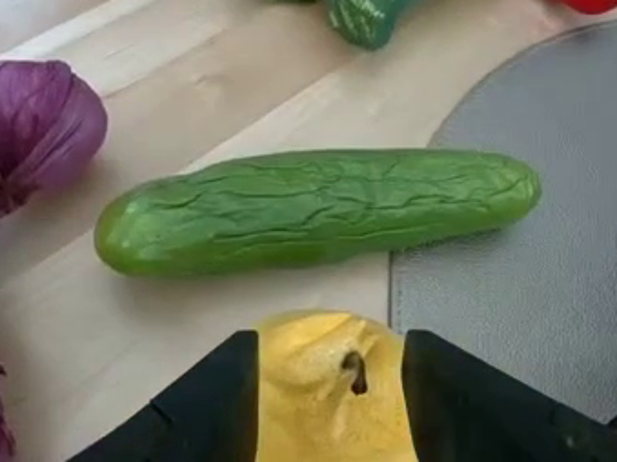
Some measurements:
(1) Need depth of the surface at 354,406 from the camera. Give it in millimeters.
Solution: around 133 millimeters
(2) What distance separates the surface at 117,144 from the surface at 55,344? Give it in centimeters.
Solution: around 9.1 centimeters
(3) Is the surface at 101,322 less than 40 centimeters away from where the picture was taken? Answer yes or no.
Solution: yes
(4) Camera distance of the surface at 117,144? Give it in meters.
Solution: around 0.252 meters
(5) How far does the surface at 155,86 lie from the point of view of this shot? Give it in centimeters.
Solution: around 26.9 centimeters
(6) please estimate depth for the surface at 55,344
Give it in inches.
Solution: around 8.2 inches
